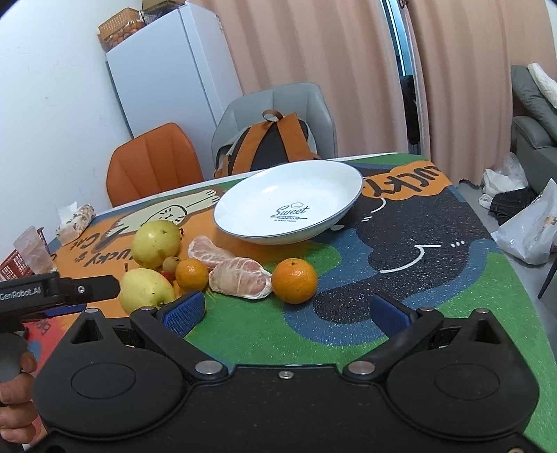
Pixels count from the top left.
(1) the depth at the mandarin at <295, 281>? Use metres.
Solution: approx. 0.220 m
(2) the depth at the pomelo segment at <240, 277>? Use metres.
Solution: approx. 0.257 m
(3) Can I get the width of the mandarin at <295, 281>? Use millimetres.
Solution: approx. 42 mm
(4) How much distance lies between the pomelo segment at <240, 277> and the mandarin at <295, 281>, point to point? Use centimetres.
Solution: approx. 6.5 cm
